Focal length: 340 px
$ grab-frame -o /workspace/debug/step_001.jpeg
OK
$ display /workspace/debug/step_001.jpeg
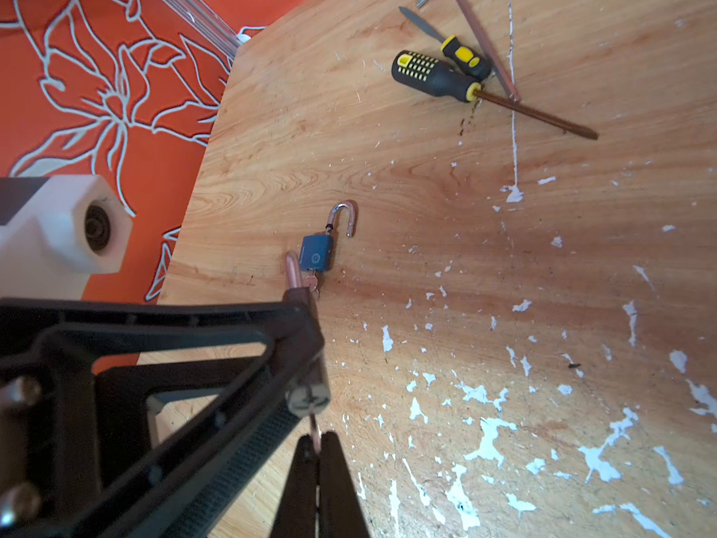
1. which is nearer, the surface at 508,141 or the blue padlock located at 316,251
The surface at 508,141.
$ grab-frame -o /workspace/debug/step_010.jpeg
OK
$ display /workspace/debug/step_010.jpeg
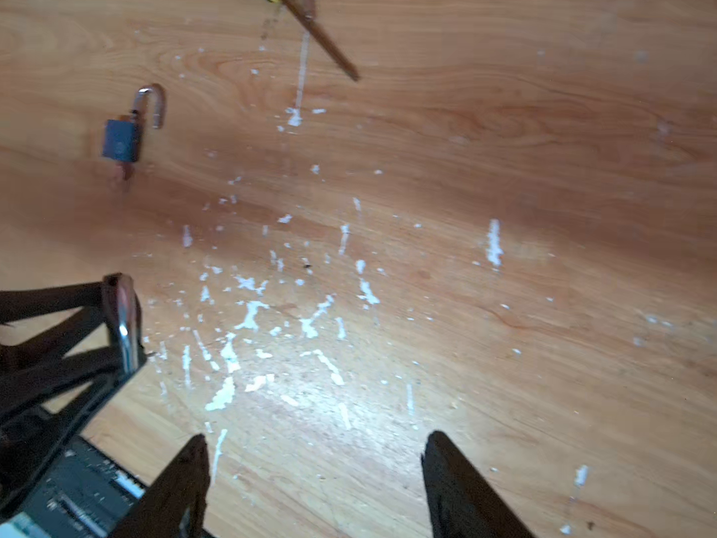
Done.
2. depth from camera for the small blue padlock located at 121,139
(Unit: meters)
0.298m.
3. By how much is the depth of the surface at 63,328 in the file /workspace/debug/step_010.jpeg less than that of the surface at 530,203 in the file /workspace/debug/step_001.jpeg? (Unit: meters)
0.103m.
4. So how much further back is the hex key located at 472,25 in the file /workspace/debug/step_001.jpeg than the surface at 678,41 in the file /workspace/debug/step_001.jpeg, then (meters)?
0.093m.
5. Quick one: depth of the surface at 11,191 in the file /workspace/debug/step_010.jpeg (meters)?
0.360m.
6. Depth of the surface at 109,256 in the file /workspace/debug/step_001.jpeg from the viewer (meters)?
0.132m.
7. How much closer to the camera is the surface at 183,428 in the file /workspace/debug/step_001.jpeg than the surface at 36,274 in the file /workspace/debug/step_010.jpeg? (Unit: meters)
0.279m.
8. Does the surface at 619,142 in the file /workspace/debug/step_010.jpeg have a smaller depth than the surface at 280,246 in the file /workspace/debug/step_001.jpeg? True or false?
True.
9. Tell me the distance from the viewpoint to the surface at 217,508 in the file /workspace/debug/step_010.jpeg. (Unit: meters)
0.290m.
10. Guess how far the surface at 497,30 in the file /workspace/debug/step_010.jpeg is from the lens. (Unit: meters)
0.231m.
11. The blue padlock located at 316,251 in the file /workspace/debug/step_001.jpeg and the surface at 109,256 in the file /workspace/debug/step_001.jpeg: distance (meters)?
0.222m.
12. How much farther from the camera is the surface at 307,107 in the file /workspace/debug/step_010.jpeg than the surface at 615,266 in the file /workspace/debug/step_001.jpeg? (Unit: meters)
0.049m.
